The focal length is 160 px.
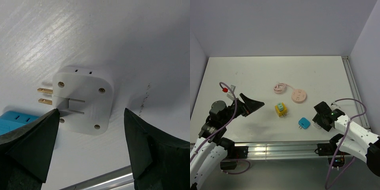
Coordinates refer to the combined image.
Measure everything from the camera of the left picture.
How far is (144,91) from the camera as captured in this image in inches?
5.63

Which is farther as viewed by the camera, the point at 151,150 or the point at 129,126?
the point at 129,126

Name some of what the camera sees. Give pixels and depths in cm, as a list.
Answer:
- prongs (46,90): 15.5 cm

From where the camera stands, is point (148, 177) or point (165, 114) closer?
point (148, 177)

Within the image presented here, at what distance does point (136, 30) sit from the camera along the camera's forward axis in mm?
120

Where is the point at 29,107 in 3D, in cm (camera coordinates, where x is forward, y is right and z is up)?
(17.4, -7.3, -1.4)

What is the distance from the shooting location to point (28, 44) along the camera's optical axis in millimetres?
139

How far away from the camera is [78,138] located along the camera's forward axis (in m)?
0.185

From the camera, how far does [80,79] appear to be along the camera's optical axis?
13.2 centimetres

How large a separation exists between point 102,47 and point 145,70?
4.2cm

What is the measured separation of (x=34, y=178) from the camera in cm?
9.3

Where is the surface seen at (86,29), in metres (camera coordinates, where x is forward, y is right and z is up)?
(0.125, -0.007, 0.053)

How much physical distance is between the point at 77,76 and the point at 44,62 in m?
0.038

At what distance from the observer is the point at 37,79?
15.4cm

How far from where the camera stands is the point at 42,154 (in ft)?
0.348

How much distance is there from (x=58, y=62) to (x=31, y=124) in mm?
63

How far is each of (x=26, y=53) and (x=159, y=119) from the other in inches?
5.61

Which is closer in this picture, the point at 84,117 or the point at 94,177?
the point at 84,117
